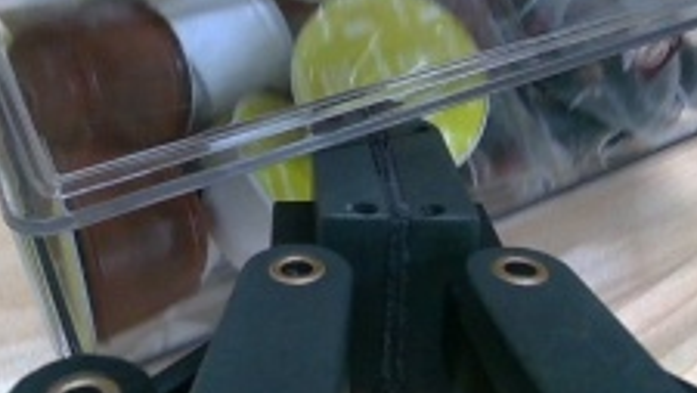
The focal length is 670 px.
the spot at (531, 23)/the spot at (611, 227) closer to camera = spot at (531, 23)
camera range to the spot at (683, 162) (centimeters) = 31.4
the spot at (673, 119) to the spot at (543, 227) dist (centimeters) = 7.1
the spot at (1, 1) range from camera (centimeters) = 15.3
